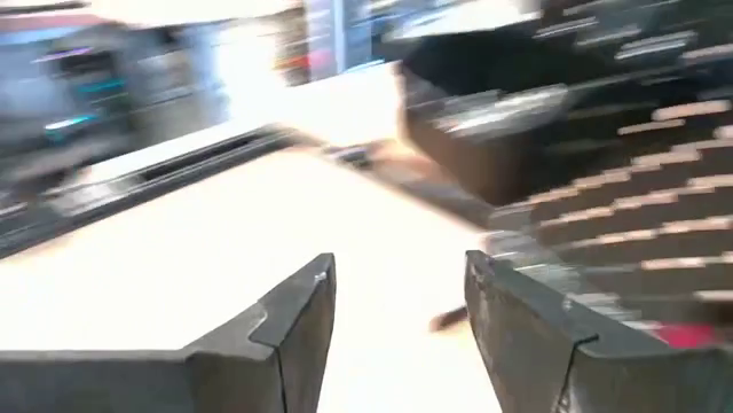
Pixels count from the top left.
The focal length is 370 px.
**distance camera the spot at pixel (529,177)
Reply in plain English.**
In camera coordinates, the spot at pixel (529,177) has a depth of 16.3 centimetres.

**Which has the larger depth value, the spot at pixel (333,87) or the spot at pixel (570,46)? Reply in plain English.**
Measured from the camera, the farther of the spot at pixel (333,87) and the spot at pixel (570,46) is the spot at pixel (333,87).

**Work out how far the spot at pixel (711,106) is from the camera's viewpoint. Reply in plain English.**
In camera coordinates, the spot at pixel (711,106) has a depth of 16.6 centimetres.

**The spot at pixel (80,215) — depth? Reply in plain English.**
Relative to the camera, the spot at pixel (80,215) sits at a depth of 49.3 centimetres.

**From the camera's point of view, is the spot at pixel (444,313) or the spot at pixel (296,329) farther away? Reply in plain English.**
When the spot at pixel (296,329) and the spot at pixel (444,313) are compared by camera distance, the farther is the spot at pixel (444,313).

